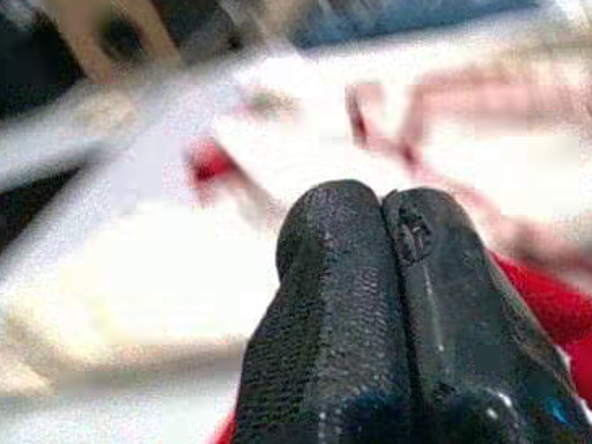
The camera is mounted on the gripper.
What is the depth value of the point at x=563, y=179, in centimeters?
37.6 cm
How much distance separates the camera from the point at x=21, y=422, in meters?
0.504 m
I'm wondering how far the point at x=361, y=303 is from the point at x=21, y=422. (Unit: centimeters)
50.3 cm
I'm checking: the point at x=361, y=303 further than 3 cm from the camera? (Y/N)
Y
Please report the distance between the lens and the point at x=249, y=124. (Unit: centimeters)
53.9 cm
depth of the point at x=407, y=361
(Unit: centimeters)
6.4 cm
